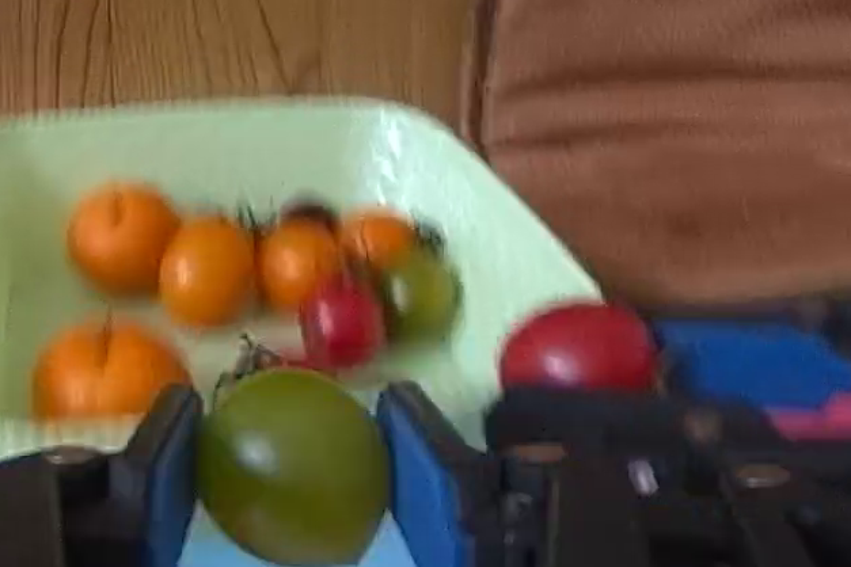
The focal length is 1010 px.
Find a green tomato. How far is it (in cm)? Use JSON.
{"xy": [293, 470], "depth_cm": 13.5}
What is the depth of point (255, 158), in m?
0.359
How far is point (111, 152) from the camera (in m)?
0.348
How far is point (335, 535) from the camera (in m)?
0.134
